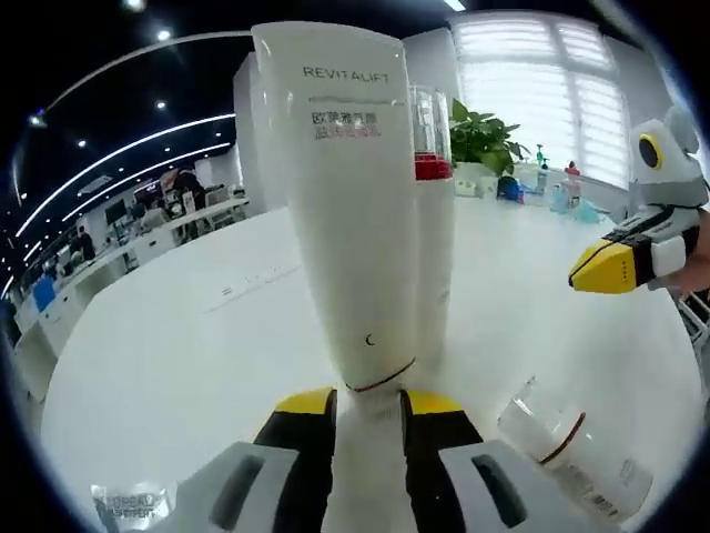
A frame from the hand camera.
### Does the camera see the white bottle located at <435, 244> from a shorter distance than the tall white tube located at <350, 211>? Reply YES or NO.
NO

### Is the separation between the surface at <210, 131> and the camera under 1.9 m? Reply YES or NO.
NO

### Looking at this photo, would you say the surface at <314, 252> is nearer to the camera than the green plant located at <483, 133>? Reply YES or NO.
YES

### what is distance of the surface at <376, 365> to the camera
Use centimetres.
approximately 9.9 cm

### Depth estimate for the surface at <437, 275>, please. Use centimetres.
approximately 12.4 cm

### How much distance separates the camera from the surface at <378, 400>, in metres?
approximately 0.116 m

